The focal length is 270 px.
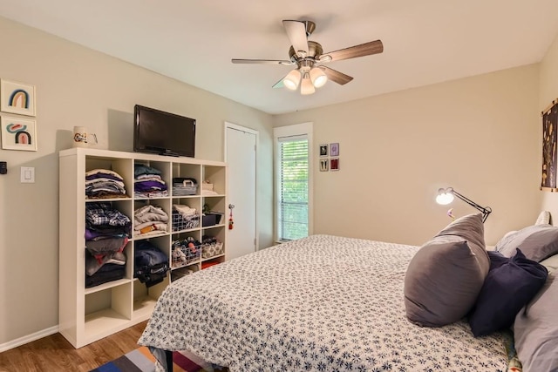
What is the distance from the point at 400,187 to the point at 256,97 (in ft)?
7.39

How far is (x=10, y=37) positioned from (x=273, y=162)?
10.9ft

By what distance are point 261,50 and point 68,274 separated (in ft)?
8.13

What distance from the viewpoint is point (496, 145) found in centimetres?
293

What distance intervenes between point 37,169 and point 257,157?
272 cm

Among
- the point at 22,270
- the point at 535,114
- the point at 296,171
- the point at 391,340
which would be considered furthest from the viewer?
the point at 296,171

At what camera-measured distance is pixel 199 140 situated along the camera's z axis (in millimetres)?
3484

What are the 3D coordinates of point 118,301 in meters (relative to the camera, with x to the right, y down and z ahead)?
(-1.51, 1.09, 2.58)

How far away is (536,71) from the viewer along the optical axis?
2.73 metres

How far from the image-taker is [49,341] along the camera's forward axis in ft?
7.20

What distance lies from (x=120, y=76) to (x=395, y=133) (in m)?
3.20

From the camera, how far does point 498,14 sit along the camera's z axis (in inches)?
76.5

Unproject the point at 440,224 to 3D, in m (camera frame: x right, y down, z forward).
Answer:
(1.91, 0.45, 3.25)

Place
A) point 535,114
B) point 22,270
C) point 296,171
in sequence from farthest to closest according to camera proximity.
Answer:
point 296,171 > point 535,114 > point 22,270

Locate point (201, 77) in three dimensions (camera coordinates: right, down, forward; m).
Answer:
(-0.88, -1.23, 3.13)

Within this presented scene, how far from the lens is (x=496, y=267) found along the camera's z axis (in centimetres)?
132

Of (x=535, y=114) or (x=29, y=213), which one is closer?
(x=29, y=213)

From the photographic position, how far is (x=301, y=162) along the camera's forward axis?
442 centimetres

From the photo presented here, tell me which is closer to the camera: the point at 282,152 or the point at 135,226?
the point at 135,226

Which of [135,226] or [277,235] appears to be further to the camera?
[277,235]

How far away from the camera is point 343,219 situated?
13.0 ft

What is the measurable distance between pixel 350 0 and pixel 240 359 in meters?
2.19

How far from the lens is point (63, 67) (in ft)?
7.64
